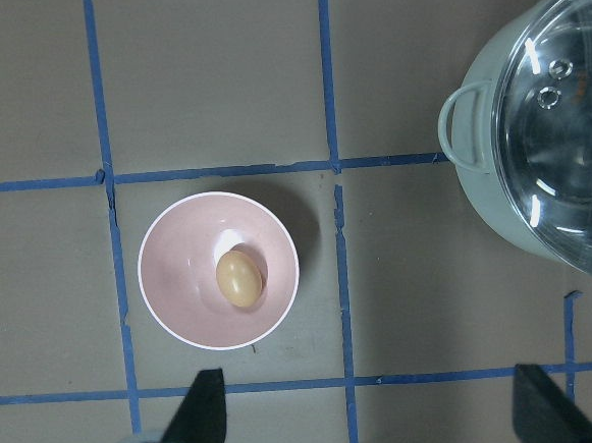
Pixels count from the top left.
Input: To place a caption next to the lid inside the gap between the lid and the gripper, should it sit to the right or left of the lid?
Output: Left
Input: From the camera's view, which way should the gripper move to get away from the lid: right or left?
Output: Left
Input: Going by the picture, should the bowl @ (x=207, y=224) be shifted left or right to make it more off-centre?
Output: Left
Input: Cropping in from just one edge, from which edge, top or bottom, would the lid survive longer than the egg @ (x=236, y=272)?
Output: Bottom
